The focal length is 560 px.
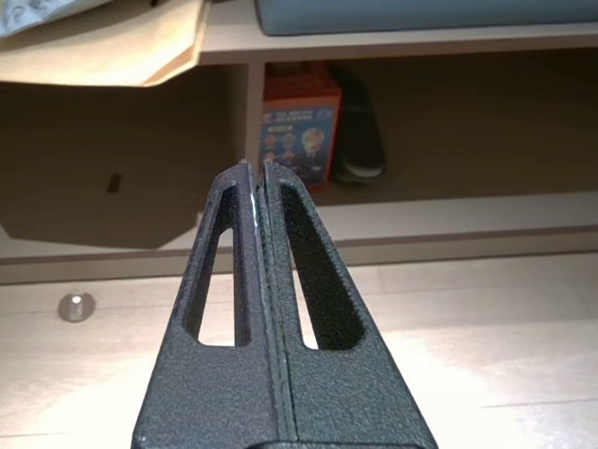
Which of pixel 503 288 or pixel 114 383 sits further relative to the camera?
pixel 503 288

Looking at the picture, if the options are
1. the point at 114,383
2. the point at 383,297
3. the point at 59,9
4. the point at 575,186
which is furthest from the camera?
the point at 575,186

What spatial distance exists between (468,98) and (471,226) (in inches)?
12.80

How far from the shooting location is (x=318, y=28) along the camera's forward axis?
63.6 cm

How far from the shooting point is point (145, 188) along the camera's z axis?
36.63 inches

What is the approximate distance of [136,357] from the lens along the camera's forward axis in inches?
32.12

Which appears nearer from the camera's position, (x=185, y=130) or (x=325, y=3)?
(x=325, y=3)

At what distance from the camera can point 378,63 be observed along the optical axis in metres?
1.20

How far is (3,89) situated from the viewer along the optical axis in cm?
105.5

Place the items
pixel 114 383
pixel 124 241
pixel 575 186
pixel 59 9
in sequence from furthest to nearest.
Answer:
pixel 575 186 → pixel 124 241 → pixel 114 383 → pixel 59 9

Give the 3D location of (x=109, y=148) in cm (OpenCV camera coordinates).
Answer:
(-34.5, -13.8, 98.2)

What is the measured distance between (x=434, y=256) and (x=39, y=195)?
2.179 feet

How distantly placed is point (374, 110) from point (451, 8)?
0.39m

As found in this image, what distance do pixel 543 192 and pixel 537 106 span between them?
0.23 metres

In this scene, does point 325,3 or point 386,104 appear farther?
point 386,104

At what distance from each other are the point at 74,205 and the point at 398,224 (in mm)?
527

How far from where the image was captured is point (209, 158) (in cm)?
98.9

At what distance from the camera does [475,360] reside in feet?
2.89

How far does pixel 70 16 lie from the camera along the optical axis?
618 mm

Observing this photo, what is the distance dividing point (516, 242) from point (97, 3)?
0.73m

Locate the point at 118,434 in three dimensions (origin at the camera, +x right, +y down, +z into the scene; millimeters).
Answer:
(-242, 282, 737)

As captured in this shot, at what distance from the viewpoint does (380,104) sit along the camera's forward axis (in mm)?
1113

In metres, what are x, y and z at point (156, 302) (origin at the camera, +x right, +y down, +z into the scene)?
(-0.227, 0.123, 0.877)
